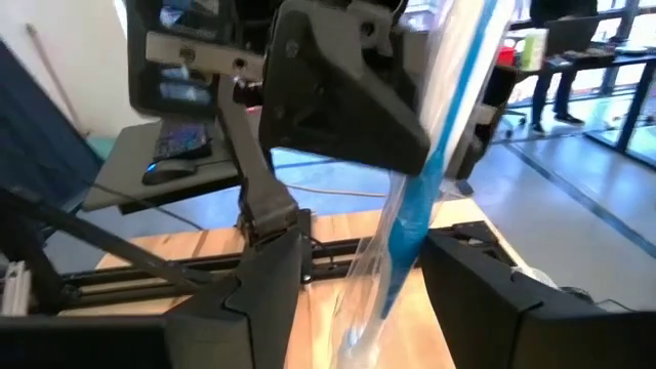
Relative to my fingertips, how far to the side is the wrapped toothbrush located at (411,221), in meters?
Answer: 0.01 m to the right
